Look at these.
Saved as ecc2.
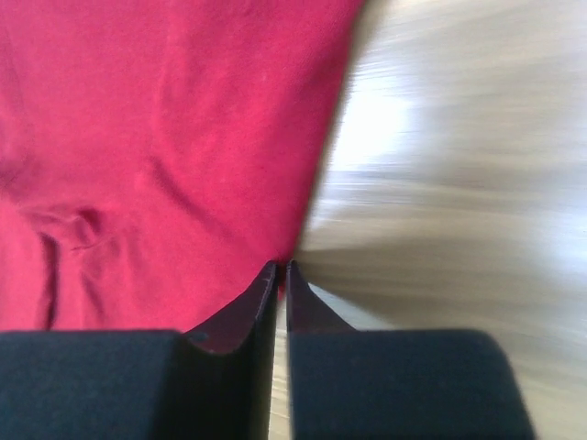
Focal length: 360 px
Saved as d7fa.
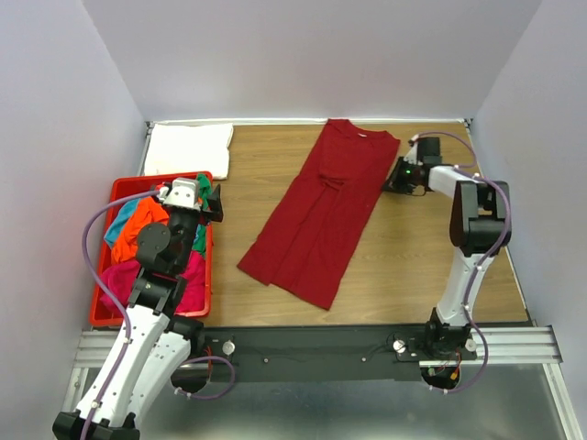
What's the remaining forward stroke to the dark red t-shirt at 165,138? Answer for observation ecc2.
approximately 5.6 cm
